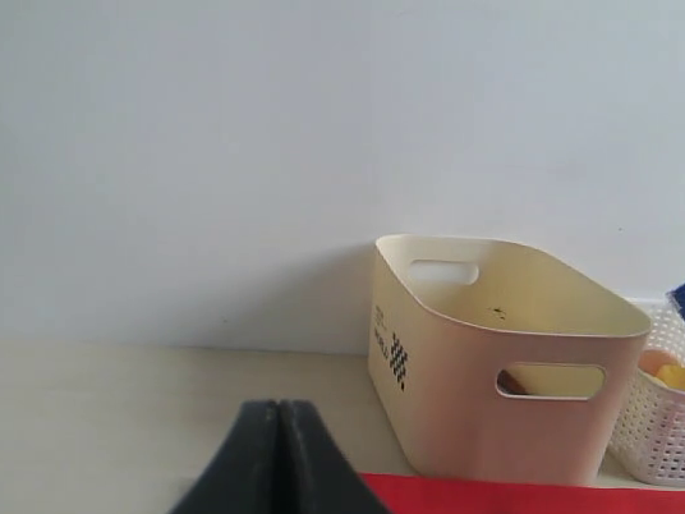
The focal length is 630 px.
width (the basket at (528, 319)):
0.227m
